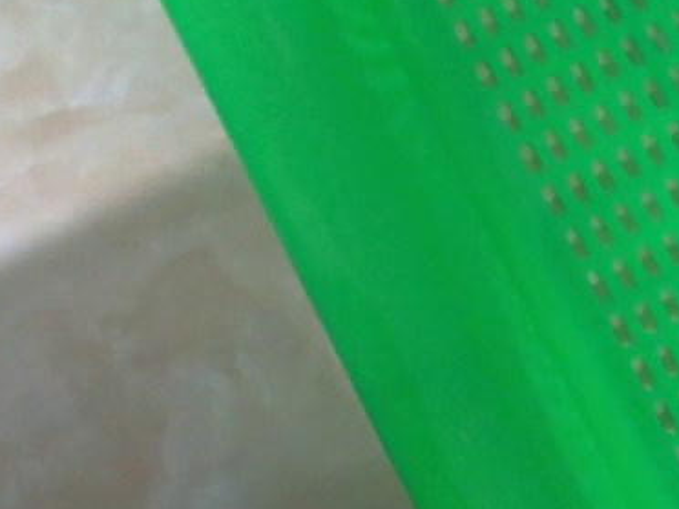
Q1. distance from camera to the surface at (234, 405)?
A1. ~7.3 inches.

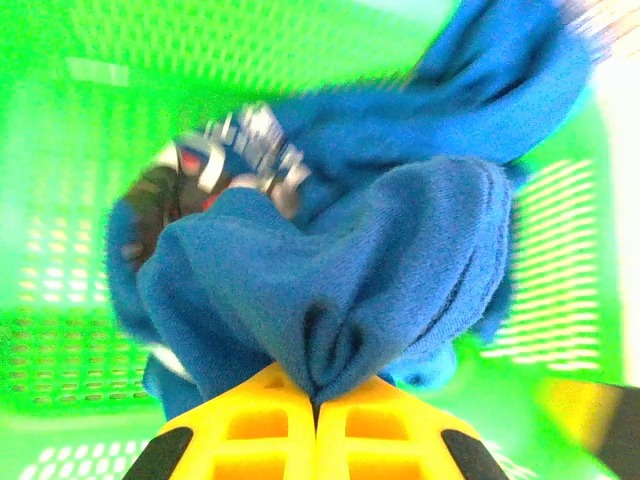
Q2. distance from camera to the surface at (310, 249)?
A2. ~3.4 inches.

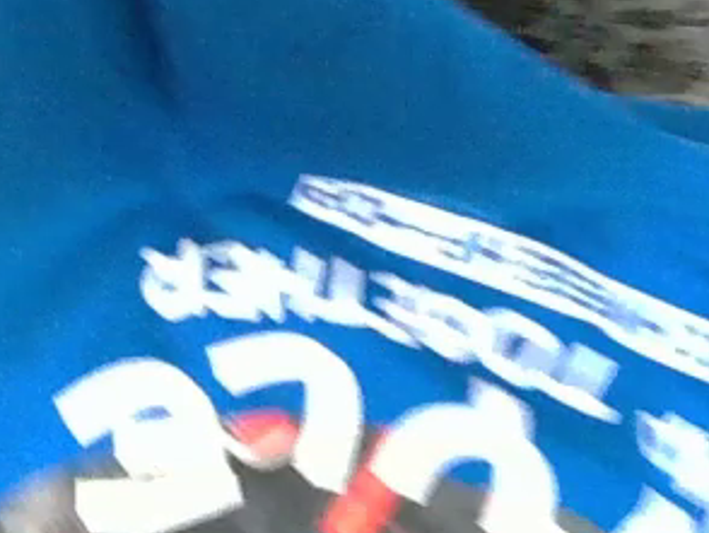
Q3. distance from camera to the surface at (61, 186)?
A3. ~6.9 inches.

